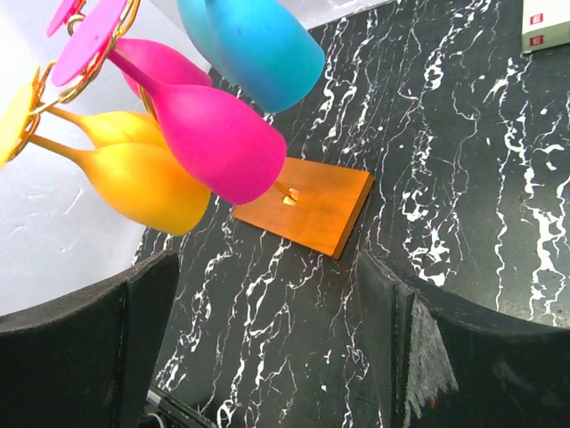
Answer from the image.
1. How big is the sideways gap from the hand to the small white box seen at (545, 17), and which way, in cm? Just the number. Use signs: + is right.
+29.6
2. how far ahead along the gripper direction is the small white box seen at (545, 17)
I need it in cm. Just the number.
32.1
